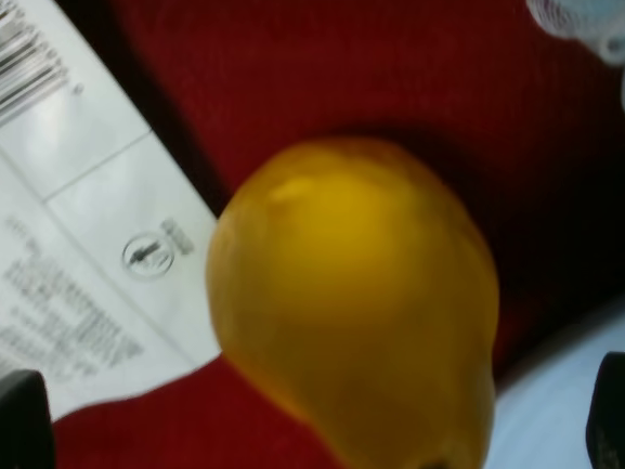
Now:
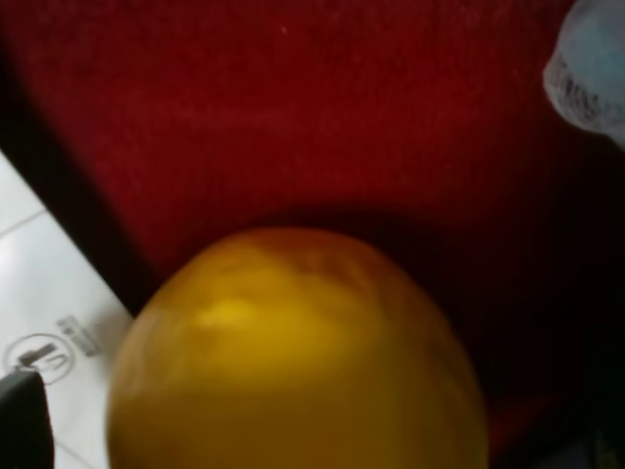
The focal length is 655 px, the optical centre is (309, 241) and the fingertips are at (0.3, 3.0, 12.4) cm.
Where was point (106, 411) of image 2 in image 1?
[207, 280]
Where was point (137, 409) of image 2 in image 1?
[233, 264]
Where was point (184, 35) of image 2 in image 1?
out of view
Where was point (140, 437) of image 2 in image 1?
[236, 284]
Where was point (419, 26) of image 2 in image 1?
out of view
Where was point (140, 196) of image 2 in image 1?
[218, 126]
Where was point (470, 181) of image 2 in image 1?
[479, 94]
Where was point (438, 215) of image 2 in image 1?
[455, 125]
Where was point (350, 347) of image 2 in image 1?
[388, 204]
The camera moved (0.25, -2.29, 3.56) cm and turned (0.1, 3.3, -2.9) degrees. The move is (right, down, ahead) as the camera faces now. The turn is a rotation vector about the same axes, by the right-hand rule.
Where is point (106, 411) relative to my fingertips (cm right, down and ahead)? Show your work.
In image 1: (207, 280)
Lens distortion: small
Without the rotation = (207, 280) rotated by (-0.1, -3.3, 2.9) degrees = (166, 275)
Shift in y = 275 − 411 = -136 px
Pixels from centre = 275 − 241 = 34 px
Depth = (focal length × move down − pixels from centre × move ahead) ÷ shift = (655 × (-2.29) − 34 × 3.56) ÷ (-136) = (-1499.95 − 121.04) ÷ (-136) = -1620.99 ÷ (-136) = 11.9 cm
Right of the camera = (x − centre x) × depth ÷ focal length = (106 − 309) × 11.9 ÷ 655 = -3.7 cm
Down from the camera = (y − centre y) × depth ÷ focal length = (411 − 241) × 11.9 ÷ 655 = 3.1 cm
Offset = (right, down, depth) − fingertips = (-3.7, 3.1, 11.9) − (0.3, 3.0, 12.4) = (-4.0, 0.1, -0.5) cm
Would closing now pinch that exact spot? maybe
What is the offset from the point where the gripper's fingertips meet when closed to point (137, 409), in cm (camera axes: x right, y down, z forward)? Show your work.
In image 1: (233, 264)
Lens distortion: small
Without the rotation = (233, 264) rotated by (-0.1, -3.3, 2.9) degrees = (193, 260)
Shift in y = 260 − 409 = -149 px
Pixels from centre = 260 − 241 = 19 px
Depth = (focal length × move down − pixels from centre × move ahead) ÷ shift = (655 × (-2.29) − 19 × 3.56) ÷ (-149) = (-1499.95 − 67.64) ÷ (-149) = -1567.59 ÷ (-149) = 10.5 cm
Right of the camera = (x − centre x) × depth ÷ focal length = (137 − 309) × 10.5 ÷ 655 = -2.8 cm
Down from the camera = (y − centre y) × depth ÷ focal length = (409 − 241) × 10.5 ÷ 655 = 2.7 cm
Offset = (right, down, depth) − fingertips = (-2.8, 2.7, 10.5) − (0.3, 3.0, 12.4) = (-3.1, -0.3, -1.9) cm
Would closing now pinch that exact spot? maybe
